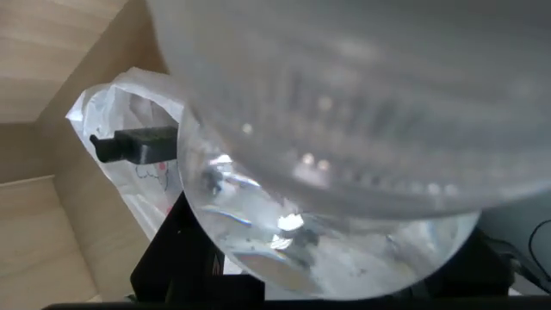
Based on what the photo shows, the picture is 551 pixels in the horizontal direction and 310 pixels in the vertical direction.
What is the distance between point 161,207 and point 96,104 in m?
0.20

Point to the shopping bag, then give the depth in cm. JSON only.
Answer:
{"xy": [128, 112], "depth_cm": 46.5}

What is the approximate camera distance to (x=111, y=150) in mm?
368

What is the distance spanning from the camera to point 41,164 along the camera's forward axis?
638 millimetres

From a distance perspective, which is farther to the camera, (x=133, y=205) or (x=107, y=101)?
(x=133, y=205)

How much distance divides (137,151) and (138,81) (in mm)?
93

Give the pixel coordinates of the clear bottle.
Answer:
(344,172)

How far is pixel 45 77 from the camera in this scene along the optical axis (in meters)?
0.48

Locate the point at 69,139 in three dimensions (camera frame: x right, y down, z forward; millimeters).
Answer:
(-428, -29, 580)

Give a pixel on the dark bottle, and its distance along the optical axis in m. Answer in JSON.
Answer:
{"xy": [138, 145], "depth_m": 0.380}

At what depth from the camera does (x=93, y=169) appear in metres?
0.56

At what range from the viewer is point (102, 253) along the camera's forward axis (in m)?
0.58

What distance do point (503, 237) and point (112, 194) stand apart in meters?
1.06

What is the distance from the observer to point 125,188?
1.559 ft

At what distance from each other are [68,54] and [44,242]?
44.8 centimetres

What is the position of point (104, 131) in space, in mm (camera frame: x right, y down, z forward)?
(-240, -32, 395)

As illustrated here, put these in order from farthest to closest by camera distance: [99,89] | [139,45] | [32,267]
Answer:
[32,267]
[139,45]
[99,89]

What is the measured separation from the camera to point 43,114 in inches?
22.58

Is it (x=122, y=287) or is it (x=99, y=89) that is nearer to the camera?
(x=99, y=89)

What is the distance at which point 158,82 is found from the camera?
381mm
